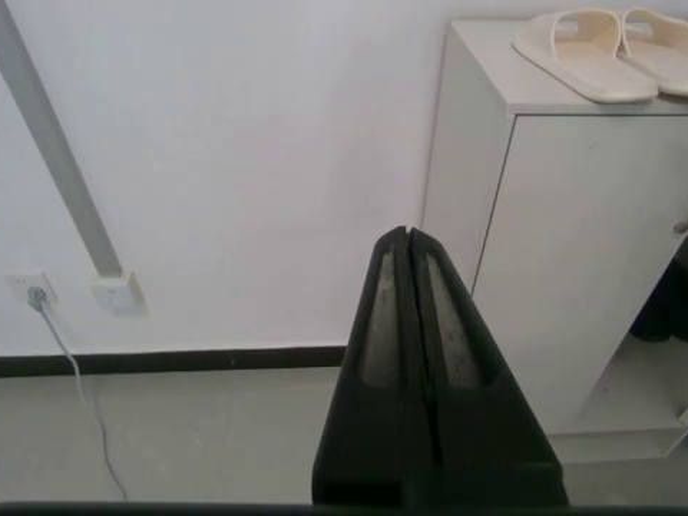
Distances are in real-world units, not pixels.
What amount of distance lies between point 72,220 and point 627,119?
0.89m

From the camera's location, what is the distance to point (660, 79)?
1.563ft

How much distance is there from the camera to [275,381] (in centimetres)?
119.2

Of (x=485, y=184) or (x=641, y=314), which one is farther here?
(x=641, y=314)

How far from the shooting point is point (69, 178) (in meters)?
0.83

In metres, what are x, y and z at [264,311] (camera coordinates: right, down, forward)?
(-0.180, 0.124, 1.095)

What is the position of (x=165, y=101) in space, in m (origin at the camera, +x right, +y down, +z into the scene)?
(-0.282, -0.249, 0.768)

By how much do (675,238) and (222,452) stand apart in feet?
3.19

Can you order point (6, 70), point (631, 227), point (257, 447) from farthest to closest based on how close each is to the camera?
point (257, 447), point (6, 70), point (631, 227)

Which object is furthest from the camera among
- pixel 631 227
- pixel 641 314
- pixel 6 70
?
pixel 641 314

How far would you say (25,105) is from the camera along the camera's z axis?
0.75 metres

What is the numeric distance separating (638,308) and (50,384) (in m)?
1.29

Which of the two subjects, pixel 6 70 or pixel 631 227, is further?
pixel 6 70

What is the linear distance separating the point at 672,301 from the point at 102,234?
1095 mm

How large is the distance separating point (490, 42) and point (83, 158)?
0.68 meters

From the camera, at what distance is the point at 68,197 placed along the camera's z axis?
2.798ft

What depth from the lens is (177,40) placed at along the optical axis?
2.330 ft

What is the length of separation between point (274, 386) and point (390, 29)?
85.1 centimetres

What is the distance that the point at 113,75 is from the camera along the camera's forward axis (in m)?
0.74

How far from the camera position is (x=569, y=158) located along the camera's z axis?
49.5 cm

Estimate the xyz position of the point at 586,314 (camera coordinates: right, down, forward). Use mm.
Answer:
(363, 84, 680)

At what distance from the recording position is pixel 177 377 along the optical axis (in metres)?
1.20

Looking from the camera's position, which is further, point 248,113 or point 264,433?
point 264,433
